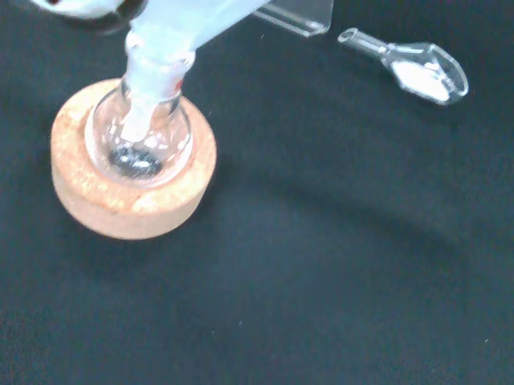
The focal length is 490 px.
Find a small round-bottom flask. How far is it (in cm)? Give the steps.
Position in the image: (138, 130)
Edge pixels: (92, 109), (188, 123)
Span in the image = sqrt((188 - 92)**2 + (123 - 109)**2) = 97 px
True span ~ 4.5 cm
Distance from the camera = focal length * true span / span in the image = 490 * 4.5 / 97 = 22.7 cm
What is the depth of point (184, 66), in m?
0.191
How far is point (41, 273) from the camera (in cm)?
22.7
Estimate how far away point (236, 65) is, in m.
0.329
